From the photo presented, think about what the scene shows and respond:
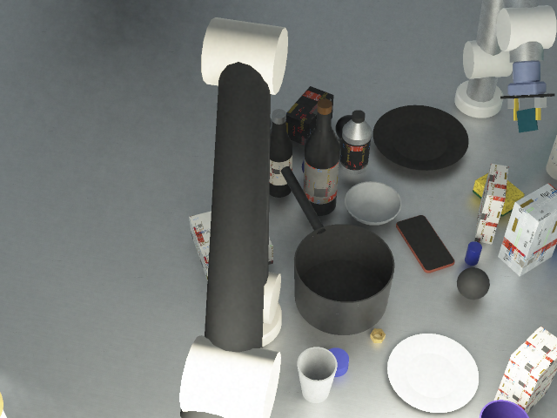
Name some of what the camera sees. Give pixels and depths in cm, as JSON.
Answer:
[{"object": "pot", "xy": [339, 273], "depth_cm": 176.8}, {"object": "tile", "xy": [526, 120], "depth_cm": 180.5}]

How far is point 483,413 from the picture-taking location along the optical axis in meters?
1.453

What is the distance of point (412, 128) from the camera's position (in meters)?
2.071

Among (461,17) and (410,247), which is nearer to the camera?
(410,247)

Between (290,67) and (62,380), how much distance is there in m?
1.059

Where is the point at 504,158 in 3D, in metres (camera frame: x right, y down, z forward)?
(0.546, -0.121, 2.004)

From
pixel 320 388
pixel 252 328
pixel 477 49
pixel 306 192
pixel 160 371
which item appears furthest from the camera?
pixel 477 49

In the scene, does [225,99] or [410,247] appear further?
[410,247]

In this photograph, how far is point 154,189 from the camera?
1938 mm

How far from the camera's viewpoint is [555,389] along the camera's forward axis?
1.585 meters

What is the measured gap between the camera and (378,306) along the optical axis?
163.6 centimetres

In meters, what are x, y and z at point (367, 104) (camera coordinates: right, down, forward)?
(0.230, -0.271, 2.140)

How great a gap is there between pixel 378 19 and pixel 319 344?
1.114 metres

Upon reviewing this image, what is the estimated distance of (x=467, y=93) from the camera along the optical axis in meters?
2.105

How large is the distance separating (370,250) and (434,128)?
0.485 m

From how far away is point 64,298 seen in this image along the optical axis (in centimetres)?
173.0

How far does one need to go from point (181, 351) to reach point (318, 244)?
357mm

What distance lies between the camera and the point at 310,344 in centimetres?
165.4
